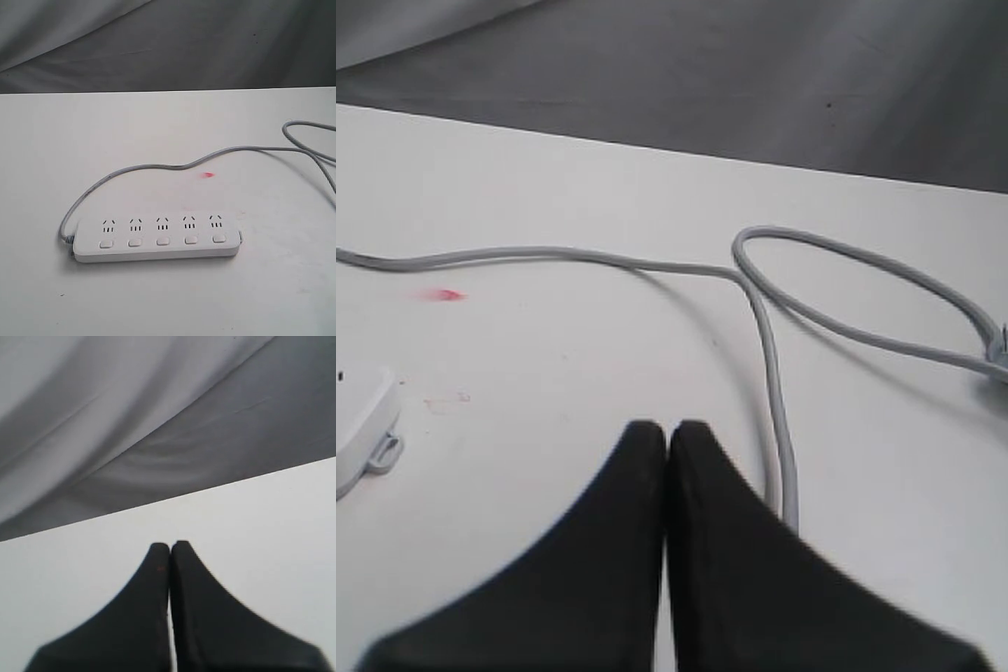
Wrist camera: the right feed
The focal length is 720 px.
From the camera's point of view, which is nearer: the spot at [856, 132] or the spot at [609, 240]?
the spot at [609, 240]
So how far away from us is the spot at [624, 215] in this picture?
57.2 cm
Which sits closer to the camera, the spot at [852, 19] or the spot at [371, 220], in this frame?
the spot at [371, 220]
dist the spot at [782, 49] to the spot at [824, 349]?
83.6 cm
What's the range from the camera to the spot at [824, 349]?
45.4 cm
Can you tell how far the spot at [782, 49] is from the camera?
114.5 cm
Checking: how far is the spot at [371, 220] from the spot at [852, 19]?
86.9 cm
